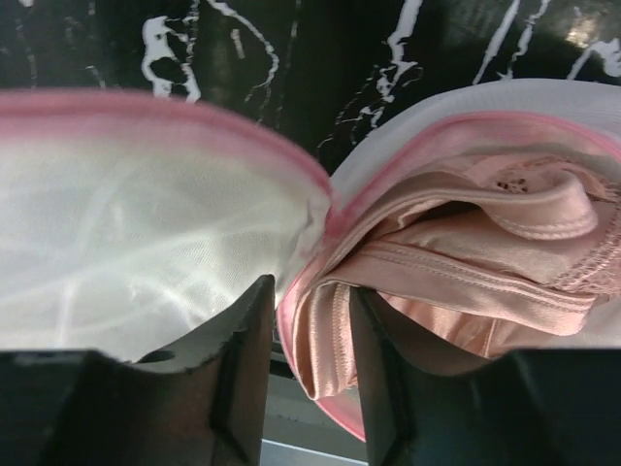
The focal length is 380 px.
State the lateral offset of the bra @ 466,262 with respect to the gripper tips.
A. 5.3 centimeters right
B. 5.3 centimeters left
A
